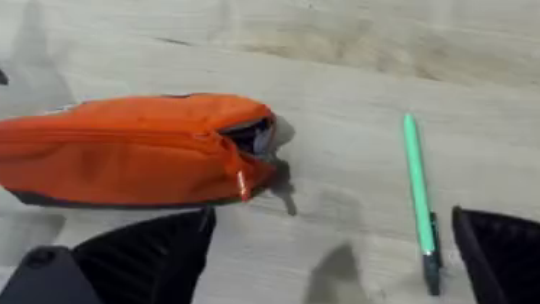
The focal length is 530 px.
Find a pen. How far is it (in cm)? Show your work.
Position in the image: (419, 201)
Opposite edges: (409, 114), (436, 296)
Size in pixels = sqrt((436 - 409)**2 + (296 - 114)**2) = 184 px
Actual size ~ 14.6 cm
Depth = focal length * actual size / size in pixels = 530 * 14.6 / 184 = 42.1 cm
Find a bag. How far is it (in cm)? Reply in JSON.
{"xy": [120, 149], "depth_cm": 36.7}
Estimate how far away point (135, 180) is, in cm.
38.8
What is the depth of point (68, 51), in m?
0.483
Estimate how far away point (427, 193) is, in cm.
42.6
